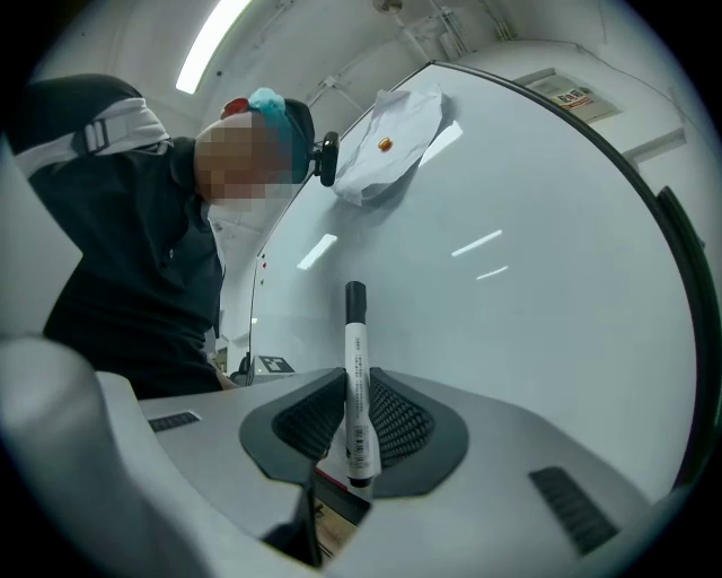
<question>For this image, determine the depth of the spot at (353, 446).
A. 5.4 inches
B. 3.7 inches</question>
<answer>B.</answer>
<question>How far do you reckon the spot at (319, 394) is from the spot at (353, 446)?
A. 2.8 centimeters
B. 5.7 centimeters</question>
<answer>B.</answer>
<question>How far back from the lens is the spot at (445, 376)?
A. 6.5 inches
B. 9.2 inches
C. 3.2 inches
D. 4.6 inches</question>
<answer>A.</answer>
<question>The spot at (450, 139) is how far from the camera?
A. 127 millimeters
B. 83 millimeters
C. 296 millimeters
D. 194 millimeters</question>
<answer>D.</answer>
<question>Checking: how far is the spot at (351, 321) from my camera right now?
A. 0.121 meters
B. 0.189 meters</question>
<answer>A.</answer>
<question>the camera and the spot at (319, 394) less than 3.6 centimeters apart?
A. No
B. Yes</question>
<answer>A.</answer>
